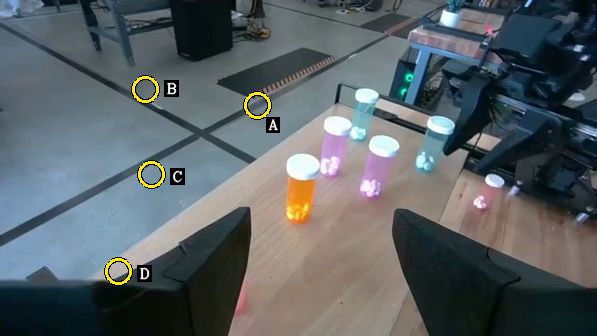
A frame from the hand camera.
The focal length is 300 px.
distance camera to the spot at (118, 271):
0.224 m
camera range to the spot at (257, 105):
2.408 m
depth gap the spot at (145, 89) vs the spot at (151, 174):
0.762 m
